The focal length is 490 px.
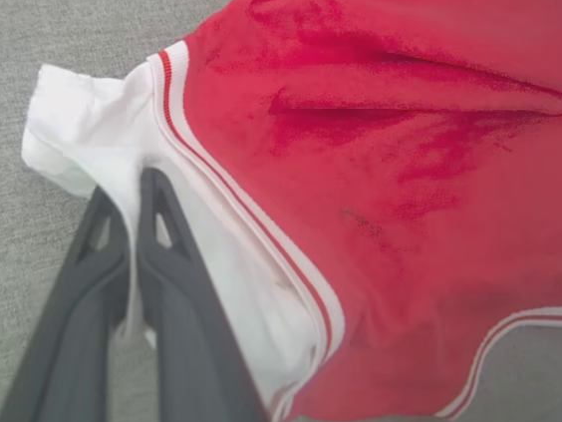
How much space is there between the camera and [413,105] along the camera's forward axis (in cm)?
24.3

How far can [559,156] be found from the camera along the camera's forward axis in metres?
0.294

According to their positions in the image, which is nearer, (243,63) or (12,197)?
(12,197)

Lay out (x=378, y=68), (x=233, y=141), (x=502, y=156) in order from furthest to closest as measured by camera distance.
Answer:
(x=502, y=156)
(x=378, y=68)
(x=233, y=141)

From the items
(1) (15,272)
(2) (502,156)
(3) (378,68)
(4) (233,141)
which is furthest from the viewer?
(2) (502,156)

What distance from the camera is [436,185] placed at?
0.822ft

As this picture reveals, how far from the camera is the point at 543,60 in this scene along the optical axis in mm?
273

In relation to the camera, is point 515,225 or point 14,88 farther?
point 515,225

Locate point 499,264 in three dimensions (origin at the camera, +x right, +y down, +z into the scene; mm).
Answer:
(93, 22, 247)

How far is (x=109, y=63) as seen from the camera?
0.644 feet

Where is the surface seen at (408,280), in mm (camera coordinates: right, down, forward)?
(50, 27, 223)

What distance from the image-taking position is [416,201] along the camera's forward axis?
24.2 cm

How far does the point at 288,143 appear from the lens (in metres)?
0.220

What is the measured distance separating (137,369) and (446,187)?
164mm

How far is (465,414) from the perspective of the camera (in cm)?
24.9

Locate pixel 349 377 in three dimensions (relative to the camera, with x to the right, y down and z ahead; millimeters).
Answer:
(24, 62, 204)

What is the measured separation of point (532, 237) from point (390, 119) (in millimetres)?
87

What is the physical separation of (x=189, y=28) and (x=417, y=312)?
15.5 cm

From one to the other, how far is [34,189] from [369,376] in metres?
0.146

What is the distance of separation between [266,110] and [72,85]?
0.092 metres

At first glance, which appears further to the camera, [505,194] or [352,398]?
[505,194]

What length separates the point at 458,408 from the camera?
0.236m

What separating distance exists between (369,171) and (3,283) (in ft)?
0.530
